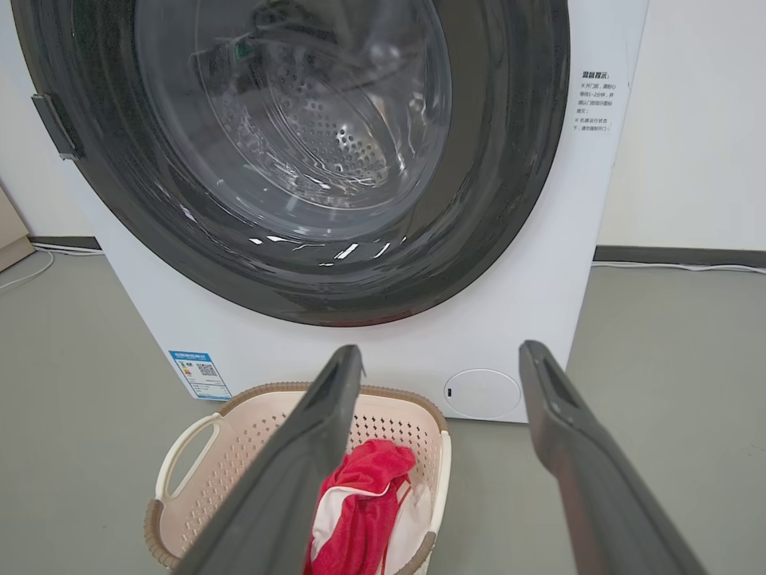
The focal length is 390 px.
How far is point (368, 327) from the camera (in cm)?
54.7
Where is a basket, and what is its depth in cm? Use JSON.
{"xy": [396, 416], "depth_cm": 54.0}
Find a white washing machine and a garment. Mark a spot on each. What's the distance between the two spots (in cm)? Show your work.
White washing machine: at (340, 154), depth ≈ 45.6 cm
Garment: at (365, 489), depth ≈ 46.2 cm
Difference across the image ≈ 39.3 cm
Depth difference = 46.2 − 45.6 = 0.6 cm
Total distance = √(difference across the image² + depth difference²) = √(39.3² + 0.6²) = 39.3 cm
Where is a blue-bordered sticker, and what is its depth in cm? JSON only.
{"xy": [195, 364], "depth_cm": 63.5}
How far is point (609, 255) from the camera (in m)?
1.03
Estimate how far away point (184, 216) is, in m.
0.46
